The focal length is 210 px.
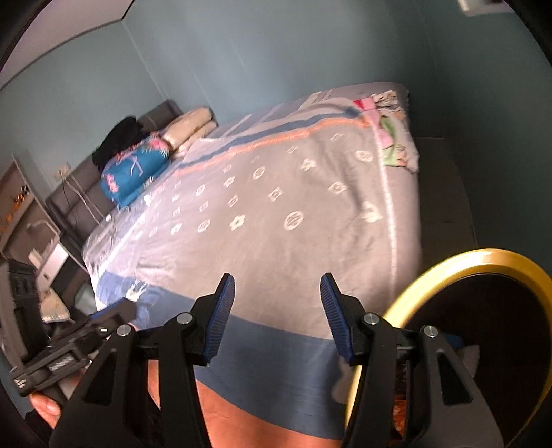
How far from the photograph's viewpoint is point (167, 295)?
428mm

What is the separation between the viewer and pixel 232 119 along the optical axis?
1.951 meters

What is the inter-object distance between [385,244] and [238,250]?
0.953ft

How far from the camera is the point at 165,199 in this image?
34.73 inches

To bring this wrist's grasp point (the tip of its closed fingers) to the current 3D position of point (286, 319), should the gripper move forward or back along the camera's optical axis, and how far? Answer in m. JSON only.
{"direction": "forward", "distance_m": 0.148}

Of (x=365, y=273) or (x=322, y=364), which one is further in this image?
(x=365, y=273)

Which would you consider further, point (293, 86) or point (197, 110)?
point (197, 110)

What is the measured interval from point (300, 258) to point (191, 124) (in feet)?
6.187

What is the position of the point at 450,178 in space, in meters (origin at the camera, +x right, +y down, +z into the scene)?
(0.977, -0.256, 0.878)

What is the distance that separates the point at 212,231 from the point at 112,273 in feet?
1.818

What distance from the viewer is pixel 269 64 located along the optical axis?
4.464ft

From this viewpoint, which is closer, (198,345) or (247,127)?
(198,345)

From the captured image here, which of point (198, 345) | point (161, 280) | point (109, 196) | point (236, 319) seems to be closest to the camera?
point (198, 345)

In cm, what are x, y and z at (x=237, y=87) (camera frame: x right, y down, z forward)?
(-37.2, -126.4, 164.2)

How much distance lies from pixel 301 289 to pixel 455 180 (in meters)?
1.157

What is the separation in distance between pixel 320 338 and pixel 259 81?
1.885 m

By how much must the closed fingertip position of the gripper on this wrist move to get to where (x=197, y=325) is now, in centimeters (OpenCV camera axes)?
(-3.4, 0.5, -5.4)

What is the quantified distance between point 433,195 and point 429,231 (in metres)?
0.250

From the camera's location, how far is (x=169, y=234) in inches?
25.61

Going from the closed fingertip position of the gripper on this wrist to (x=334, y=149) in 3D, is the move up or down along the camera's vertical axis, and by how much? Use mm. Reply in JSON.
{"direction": "up", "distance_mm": 227}

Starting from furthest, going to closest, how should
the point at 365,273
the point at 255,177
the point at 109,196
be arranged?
the point at 109,196 → the point at 255,177 → the point at 365,273

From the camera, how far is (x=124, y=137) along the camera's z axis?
1.293 metres

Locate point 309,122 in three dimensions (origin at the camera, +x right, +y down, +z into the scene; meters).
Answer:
(0.122, -0.379, 0.725)

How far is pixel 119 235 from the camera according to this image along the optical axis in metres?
0.987

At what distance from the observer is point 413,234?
0.322 metres

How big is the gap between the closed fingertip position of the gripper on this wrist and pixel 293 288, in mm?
199

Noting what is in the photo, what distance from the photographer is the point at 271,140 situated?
0.781 m
